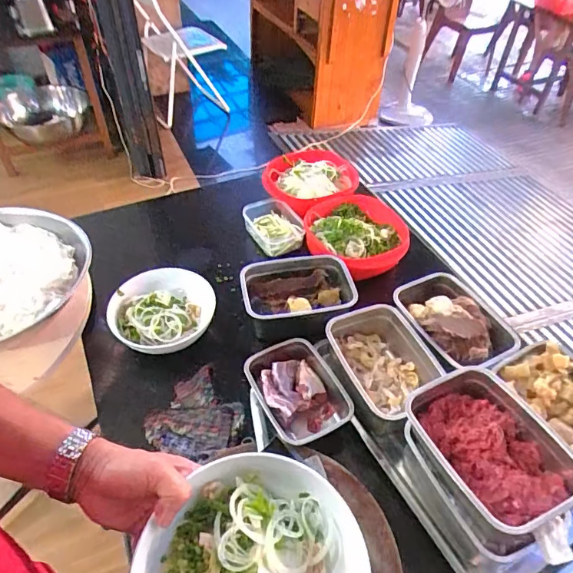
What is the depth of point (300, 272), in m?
0.884
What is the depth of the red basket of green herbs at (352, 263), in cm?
104.2
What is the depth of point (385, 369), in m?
0.772
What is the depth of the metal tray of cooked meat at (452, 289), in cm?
86.1
